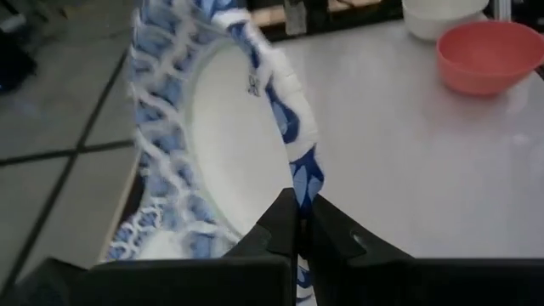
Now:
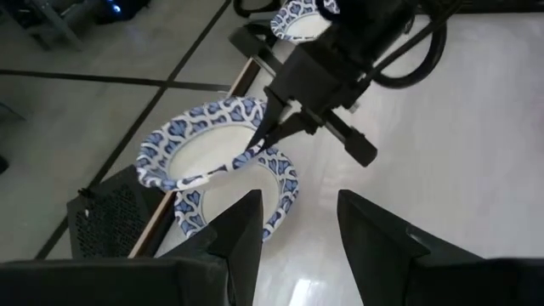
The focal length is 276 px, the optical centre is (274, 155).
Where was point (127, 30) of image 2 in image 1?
[14, 103]
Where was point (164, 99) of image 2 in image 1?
[79, 167]
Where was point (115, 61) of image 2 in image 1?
[3, 141]
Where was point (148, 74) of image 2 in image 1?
[51, 146]
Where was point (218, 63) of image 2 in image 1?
[130, 117]
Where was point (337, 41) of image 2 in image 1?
moved
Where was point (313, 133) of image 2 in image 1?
moved
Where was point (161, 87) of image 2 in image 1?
[70, 156]
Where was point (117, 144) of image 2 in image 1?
[27, 234]
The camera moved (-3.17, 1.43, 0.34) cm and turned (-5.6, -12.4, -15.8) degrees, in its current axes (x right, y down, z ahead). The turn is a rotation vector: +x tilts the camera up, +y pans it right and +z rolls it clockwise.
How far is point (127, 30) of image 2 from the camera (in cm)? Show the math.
In image 1: (14, 103)
Lens distortion: small
With the camera's turn undone = (14, 103) rotated by (5.6, 12.4, 15.8) degrees = (125, 31)
Disparity in x = 125 - 127 = -2 px, too small to triangulate
Depth ~ 278.7 cm
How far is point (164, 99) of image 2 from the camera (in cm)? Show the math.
In image 1: (79, 167)
Lens distortion: small
With the camera's turn undone = (79, 167) rotated by (5.6, 12.4, 15.8) degrees = (163, 100)
Disparity in x = 163 - 164 = -1 px, too small to triangulate
Depth ~ 199.5 cm
